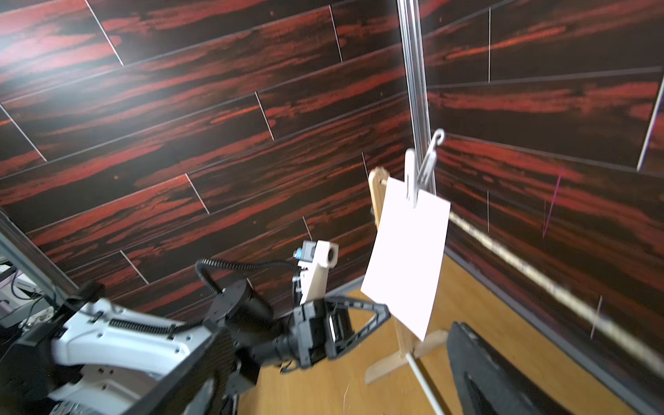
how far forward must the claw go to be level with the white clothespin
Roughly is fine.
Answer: 18 centimetres
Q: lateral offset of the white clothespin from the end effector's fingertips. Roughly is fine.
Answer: right 9 centimetres
